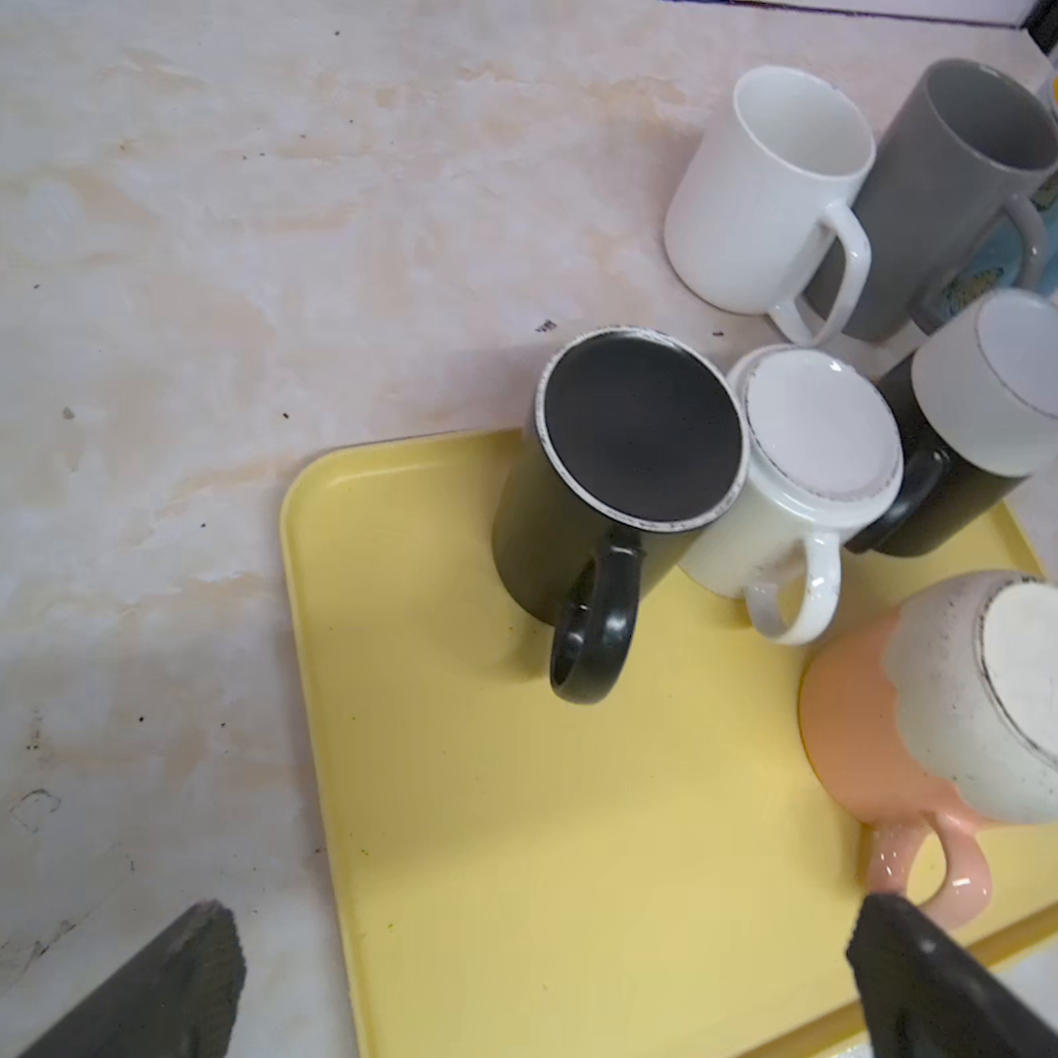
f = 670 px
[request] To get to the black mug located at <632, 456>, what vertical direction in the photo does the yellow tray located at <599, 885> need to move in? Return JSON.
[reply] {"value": "up"}
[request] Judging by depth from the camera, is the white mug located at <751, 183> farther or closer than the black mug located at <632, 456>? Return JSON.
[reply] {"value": "farther"}
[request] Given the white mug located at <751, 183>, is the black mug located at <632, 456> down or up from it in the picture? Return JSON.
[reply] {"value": "down"}
